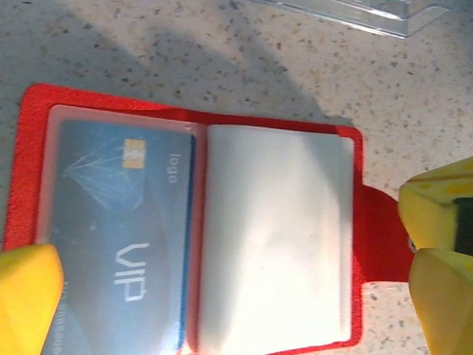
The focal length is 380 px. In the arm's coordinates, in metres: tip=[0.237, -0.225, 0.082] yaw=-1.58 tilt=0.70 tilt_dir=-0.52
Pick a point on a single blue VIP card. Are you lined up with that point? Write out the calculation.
Single blue VIP card: at (122, 227)
Spot straight below the gripper: (175, 233)
Error right in the picture ≈ -0.020 m
Error up in the picture ≈ 0.003 m
Picture right, in the arm's axes = (cos(yaw), sin(yaw)) = (cos(-1.58), sin(-1.58)) = (-0.009, -1.000)
Picture up, in the arm's axes = (-sin(yaw), cos(yaw)) = (1.000, -0.009)
Move = error right × picture right + error up × picture up = -0.020 × (-0.009, -1.000) + 0.003 × (1.000, -0.009) = (0.003, 0.020) m
New position = tip + move = (0.237, -0.225) + (0.003, 0.020) = (0.240, -0.205) m
Length of the move = √(0.003² + 0.020²) = 0.02022 m
Lined up (within 0.02 m)? 0.02022 ≥ 0.02, so no
